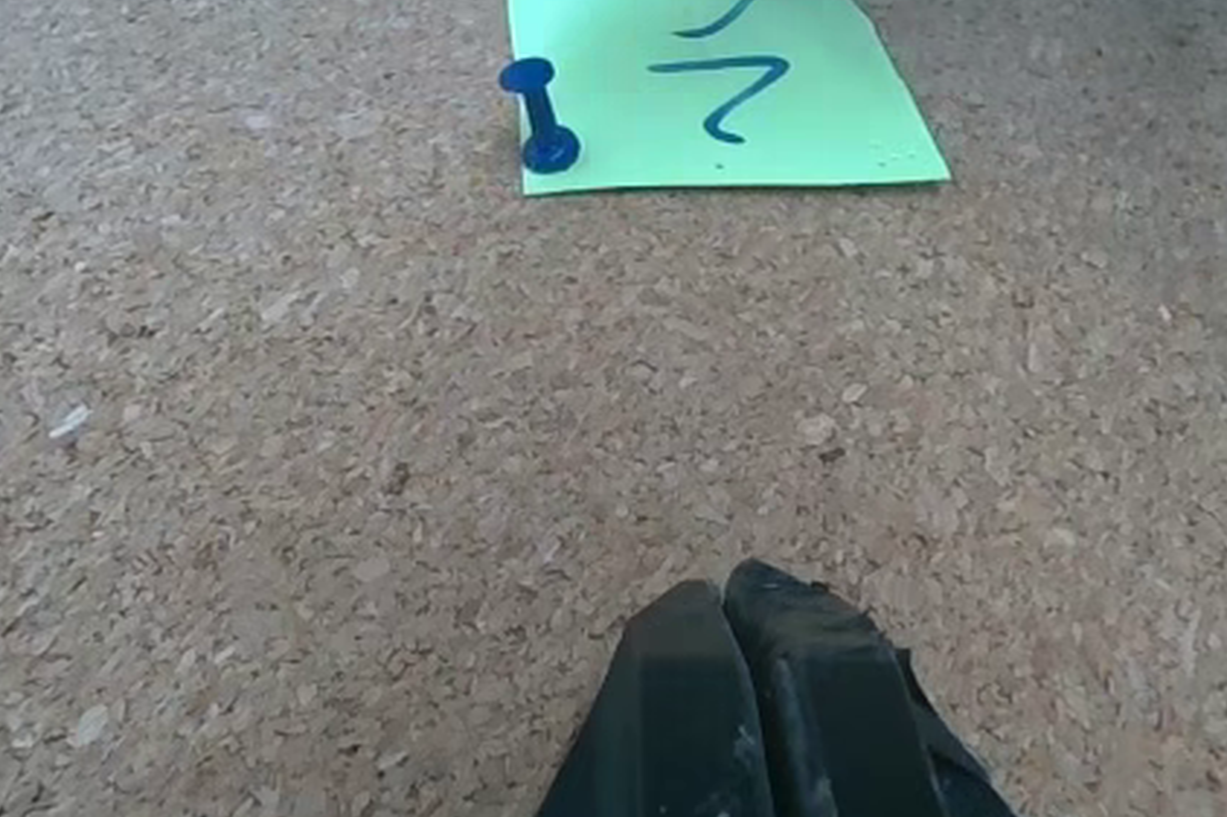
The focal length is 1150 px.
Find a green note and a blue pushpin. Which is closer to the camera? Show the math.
Green note: pixel (713, 42), depth ≈ 16.6 cm
Blue pushpin: pixel (548, 126), depth ≈ 14.3 cm
Compare the depths: 14.3 < 16.6
Answer: blue pushpin
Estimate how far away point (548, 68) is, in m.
0.14
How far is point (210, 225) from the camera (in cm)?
13.7
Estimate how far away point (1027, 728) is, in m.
0.10
